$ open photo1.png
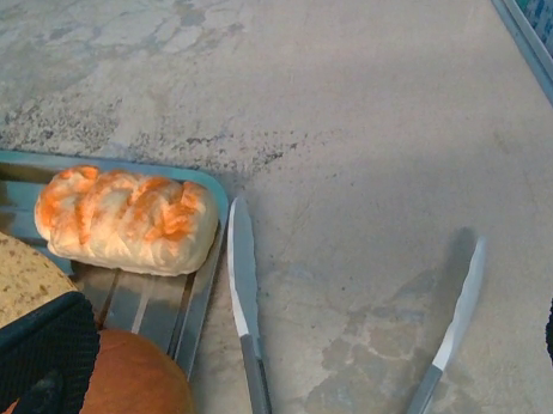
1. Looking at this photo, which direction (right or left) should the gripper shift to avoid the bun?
right
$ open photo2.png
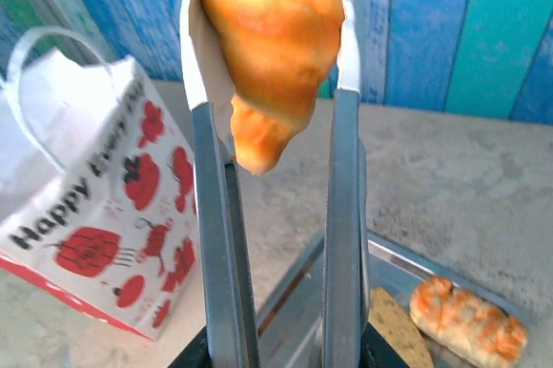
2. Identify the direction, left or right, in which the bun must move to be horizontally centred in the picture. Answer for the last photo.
left
